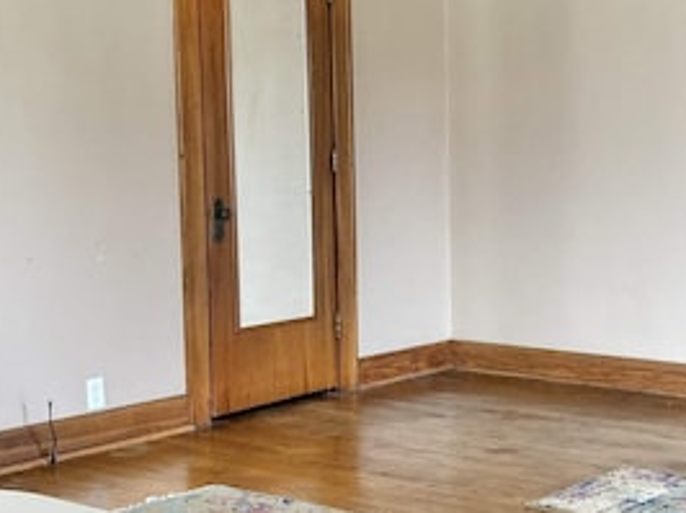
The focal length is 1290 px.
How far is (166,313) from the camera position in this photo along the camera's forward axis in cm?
547

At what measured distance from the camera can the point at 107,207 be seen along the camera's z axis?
5223mm

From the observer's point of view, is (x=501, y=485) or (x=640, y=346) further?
(x=640, y=346)

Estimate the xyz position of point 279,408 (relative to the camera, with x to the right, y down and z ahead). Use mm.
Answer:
(-280, 693, 5942)

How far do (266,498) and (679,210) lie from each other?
263 cm

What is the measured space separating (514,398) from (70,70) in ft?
8.17

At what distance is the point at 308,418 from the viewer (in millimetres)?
5726

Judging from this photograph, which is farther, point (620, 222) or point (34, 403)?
point (620, 222)

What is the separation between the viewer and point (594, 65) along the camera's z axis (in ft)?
20.4

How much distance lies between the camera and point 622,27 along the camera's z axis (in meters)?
6.09

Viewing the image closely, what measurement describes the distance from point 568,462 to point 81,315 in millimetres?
1968

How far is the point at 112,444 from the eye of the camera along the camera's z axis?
17.3 feet

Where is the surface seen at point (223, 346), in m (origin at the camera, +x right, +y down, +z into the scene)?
(-0.51, 0.39, 5.72)

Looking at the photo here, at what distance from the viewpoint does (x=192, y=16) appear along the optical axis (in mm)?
5480

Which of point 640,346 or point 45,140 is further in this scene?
point 640,346

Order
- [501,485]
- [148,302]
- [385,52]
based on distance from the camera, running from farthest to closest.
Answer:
1. [385,52]
2. [148,302]
3. [501,485]

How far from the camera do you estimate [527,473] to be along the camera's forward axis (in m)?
4.63

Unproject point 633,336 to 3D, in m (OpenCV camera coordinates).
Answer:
(1.41, 0.39, 6.17)

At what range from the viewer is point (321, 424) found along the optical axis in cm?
562

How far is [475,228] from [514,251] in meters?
0.27

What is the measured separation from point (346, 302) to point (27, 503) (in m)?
3.64

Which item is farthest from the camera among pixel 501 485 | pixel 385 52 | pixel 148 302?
pixel 385 52

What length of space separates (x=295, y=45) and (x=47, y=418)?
203 centimetres
